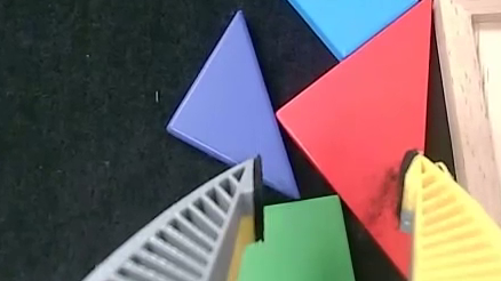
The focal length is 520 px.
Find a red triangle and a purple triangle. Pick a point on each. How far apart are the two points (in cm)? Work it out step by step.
Red triangle: at (358, 118), depth: about 16.6 cm
Purple triangle: at (225, 114), depth: about 16.5 cm
Gap in the image plane: about 4.2 cm
Depth gap = 16.6 - 16.5 = 0.1 cm
Straight-line distance = sqrt(gap in the image plane^2 + depth gap^2) = sqrt(4.2^2 + 0.1^2) = 4.2 cm
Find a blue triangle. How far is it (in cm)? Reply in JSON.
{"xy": [344, 17], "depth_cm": 17.6}
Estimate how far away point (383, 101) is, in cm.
16.8
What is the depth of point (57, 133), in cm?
17.3
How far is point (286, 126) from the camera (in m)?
0.165
